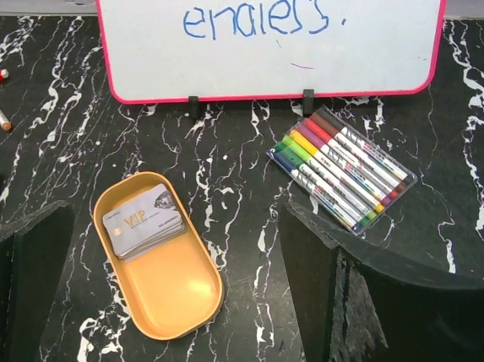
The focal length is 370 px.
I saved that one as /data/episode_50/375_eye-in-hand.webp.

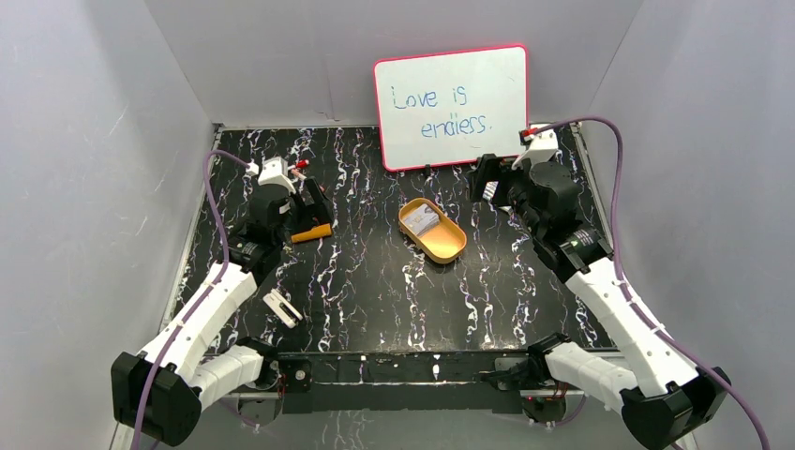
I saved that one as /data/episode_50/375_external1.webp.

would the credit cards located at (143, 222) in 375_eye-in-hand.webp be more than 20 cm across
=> nope
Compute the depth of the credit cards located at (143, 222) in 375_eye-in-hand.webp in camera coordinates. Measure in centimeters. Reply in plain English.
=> The credit cards located at (143, 222) in 375_eye-in-hand.webp lies at roughly 43.7 cm from the camera.
